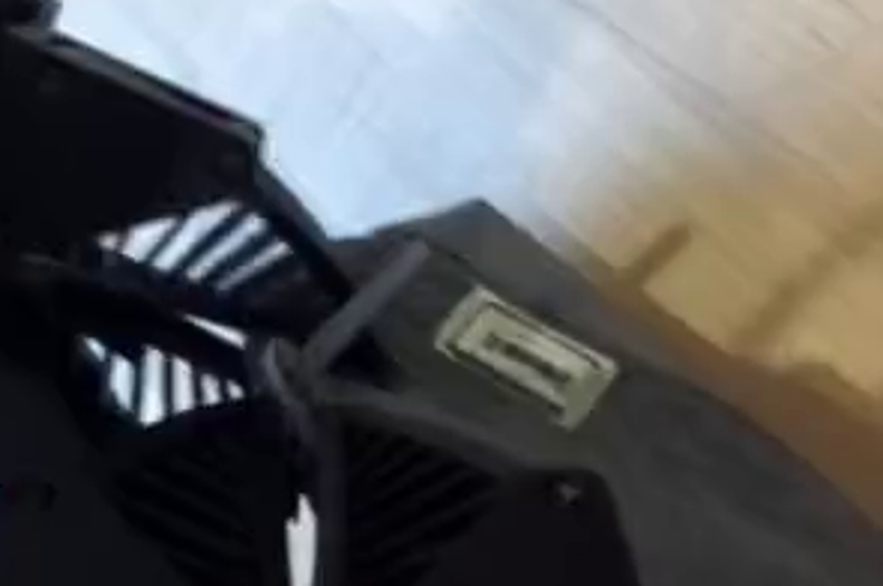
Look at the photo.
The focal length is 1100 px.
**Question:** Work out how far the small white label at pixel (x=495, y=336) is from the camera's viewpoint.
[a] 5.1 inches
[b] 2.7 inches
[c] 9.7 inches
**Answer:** c

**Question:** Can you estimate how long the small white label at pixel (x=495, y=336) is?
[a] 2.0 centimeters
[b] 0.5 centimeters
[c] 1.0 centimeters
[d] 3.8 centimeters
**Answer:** d

